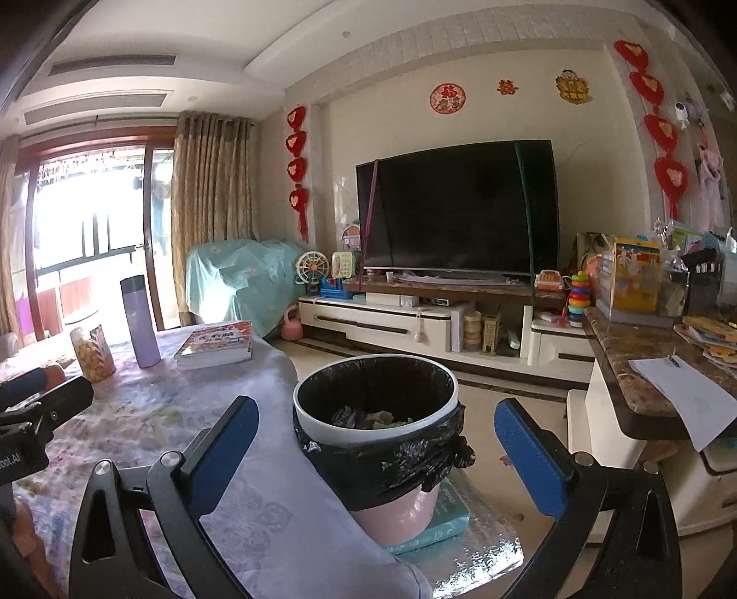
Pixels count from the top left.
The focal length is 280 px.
measured depth of the spot at (274,226): 8.2 feet
distance camera to the spot at (289,457): 0.8 feet
depth to the spot at (352,449): 0.8 feet
closer to viewer the spot at (265,210) vs the spot at (343,76): the spot at (343,76)
